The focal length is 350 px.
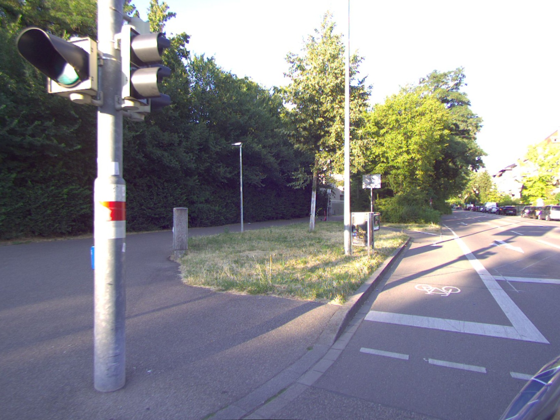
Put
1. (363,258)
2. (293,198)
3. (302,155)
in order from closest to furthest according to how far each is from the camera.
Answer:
(363,258) → (302,155) → (293,198)

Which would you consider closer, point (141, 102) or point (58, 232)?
point (141, 102)

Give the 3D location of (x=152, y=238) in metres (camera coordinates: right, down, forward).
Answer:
(-5.43, 1.18, 14.55)

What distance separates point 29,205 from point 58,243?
2.14 m

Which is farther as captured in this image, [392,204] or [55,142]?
[392,204]

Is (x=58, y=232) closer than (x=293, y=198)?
Yes

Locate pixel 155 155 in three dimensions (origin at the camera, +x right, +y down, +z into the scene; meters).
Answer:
(-6.56, -2.77, 18.01)

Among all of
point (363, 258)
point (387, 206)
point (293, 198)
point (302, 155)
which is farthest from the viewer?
point (293, 198)

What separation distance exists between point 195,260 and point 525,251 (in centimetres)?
1069

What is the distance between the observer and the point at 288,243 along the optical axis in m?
11.3

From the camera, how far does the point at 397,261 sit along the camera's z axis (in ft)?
33.3

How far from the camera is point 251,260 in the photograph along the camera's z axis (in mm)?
8515

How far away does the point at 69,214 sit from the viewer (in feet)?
46.5

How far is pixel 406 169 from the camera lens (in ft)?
107

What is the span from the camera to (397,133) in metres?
30.7

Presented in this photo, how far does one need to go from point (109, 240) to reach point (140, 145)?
759cm

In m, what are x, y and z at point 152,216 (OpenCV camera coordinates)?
(-7.06, 0.35, 18.87)

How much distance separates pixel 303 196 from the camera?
132ft

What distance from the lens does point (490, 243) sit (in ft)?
47.7

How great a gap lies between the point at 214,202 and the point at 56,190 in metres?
11.2

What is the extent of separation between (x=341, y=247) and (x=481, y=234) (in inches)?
483

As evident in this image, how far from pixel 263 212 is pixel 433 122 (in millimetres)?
15685

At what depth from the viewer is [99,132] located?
13828 millimetres
